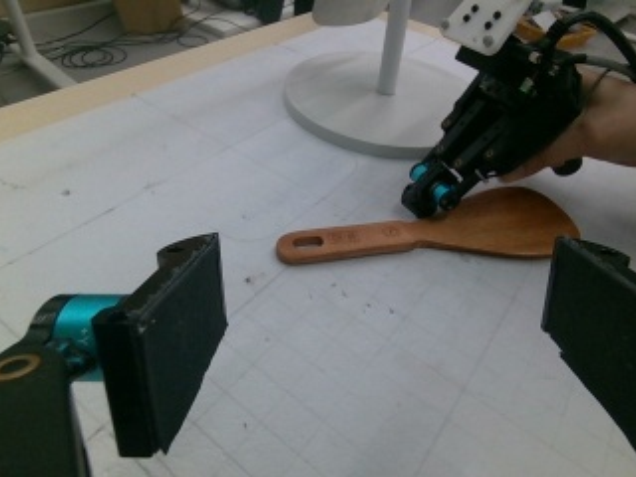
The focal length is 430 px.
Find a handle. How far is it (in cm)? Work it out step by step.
Position in the image: (330, 243)
Edges: (276, 249), (411, 236)
Apparent span = sqrt((411 - 276)^2 + (249 - 236)^2) = 136 px
Physical span ≈ 9.1 cm
Depth = focal length * physical span / apparent span = 430 * 9.1 / 136 = 28.8 cm
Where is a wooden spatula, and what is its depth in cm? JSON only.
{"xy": [507, 223], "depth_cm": 31.8}
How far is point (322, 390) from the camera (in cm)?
21.6
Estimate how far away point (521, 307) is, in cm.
26.9
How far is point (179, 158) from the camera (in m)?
0.345
